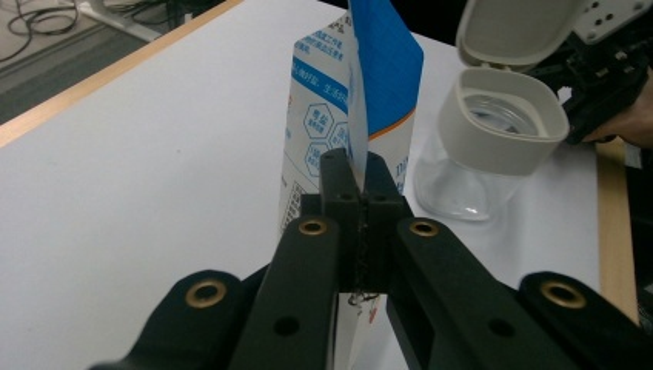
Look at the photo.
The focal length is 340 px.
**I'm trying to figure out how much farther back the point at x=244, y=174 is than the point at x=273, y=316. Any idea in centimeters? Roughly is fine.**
25 cm.

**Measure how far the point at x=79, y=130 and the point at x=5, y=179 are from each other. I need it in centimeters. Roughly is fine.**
7 cm.

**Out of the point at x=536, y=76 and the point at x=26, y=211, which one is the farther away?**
The point at x=536, y=76.

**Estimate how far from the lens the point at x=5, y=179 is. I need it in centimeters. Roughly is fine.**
28 cm.

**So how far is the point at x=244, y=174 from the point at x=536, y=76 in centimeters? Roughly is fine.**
31 cm.

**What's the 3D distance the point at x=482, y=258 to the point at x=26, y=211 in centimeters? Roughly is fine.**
37 cm.

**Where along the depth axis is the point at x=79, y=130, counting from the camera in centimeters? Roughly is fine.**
32 cm.

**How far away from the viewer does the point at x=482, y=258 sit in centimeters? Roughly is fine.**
28 cm.

